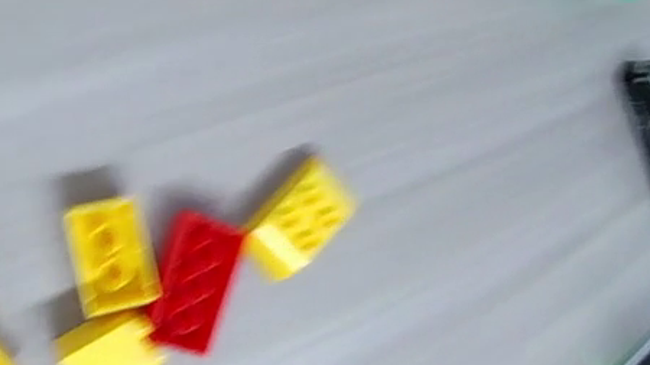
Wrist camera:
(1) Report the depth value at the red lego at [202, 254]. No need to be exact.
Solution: The red lego at [202, 254] appears at a camera distance of 28 cm.
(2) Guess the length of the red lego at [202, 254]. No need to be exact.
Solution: The overall length of the red lego at [202, 254] works out to 6 cm.
